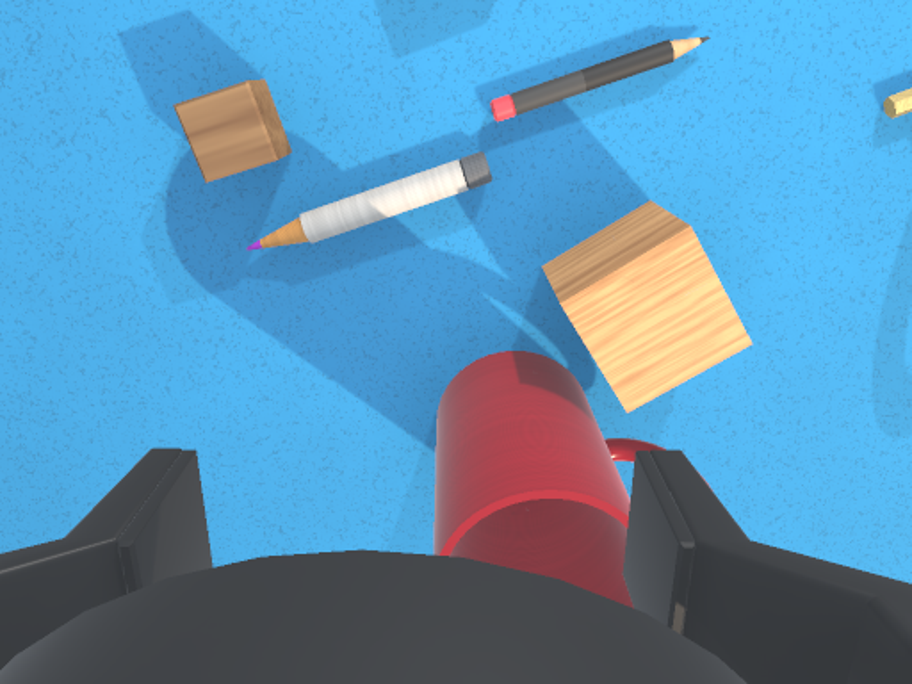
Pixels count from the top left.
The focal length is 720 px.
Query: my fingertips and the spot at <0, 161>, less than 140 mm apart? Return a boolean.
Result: false
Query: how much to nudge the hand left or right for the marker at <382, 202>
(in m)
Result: left: 0.024 m
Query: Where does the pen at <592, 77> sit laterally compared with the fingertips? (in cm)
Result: right: 5.8 cm
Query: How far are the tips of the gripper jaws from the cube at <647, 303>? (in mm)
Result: 173 mm
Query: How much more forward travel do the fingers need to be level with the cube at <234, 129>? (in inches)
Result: 6.9 in
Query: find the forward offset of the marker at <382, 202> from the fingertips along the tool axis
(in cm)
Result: 19.3 cm
